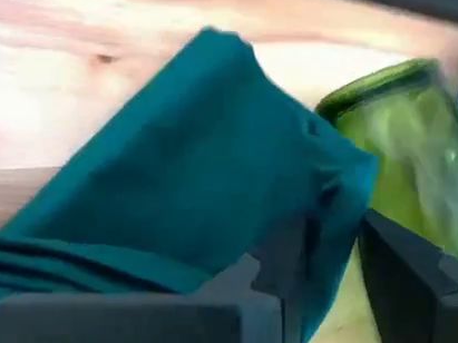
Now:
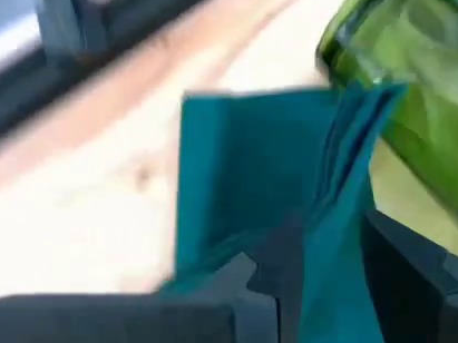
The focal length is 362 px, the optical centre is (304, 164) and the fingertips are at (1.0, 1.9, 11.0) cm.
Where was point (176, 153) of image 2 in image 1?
[158, 66]
